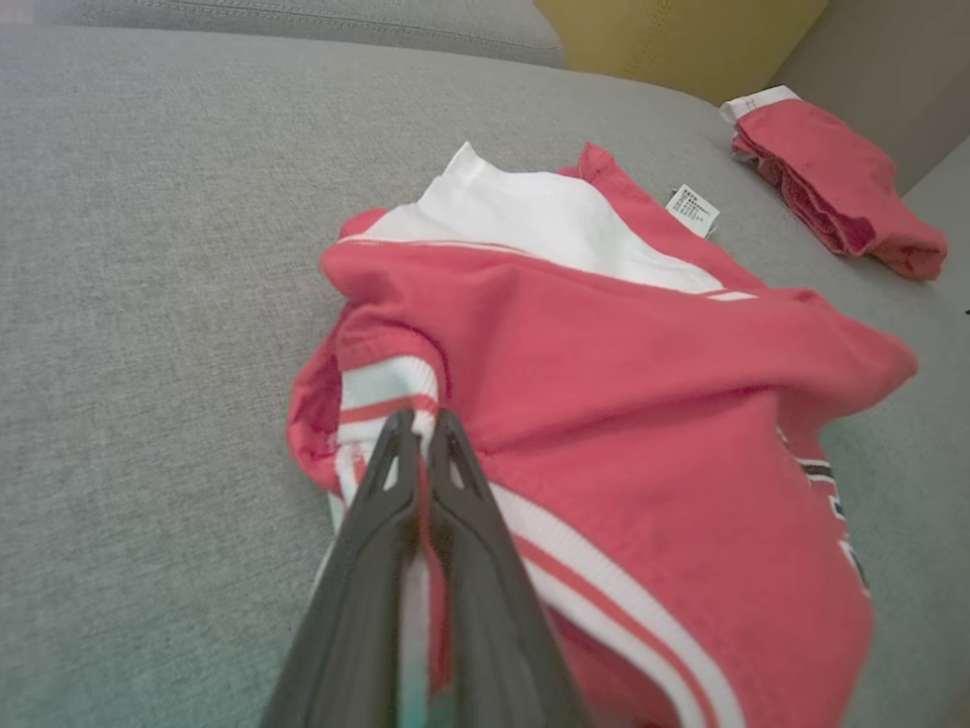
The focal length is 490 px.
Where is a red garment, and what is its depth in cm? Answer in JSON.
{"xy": [831, 173], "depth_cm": 33.3}
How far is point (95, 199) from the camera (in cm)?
16.1
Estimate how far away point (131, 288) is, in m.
0.145
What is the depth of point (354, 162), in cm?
21.1
